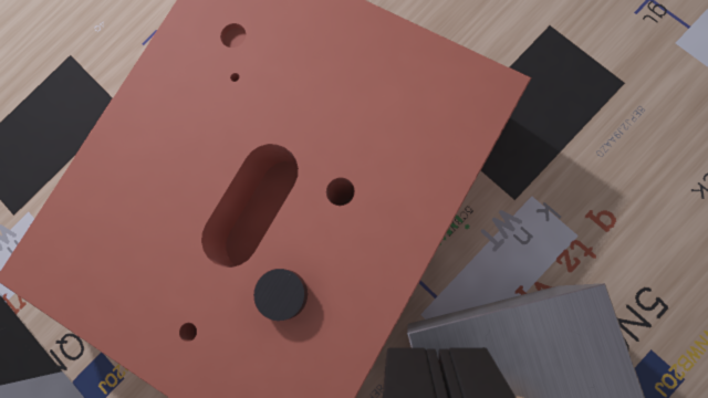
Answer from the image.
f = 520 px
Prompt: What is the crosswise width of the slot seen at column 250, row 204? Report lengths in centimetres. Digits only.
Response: 2.6

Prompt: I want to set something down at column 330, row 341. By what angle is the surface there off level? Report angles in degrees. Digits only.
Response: 0

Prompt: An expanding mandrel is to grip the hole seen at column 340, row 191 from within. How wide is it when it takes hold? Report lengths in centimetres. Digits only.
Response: 1.3

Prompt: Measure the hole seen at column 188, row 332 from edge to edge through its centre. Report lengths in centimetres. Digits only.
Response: 0.8

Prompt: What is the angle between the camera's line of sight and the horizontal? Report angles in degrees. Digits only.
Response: 78

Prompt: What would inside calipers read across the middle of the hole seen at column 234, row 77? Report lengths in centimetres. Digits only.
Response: 0.4

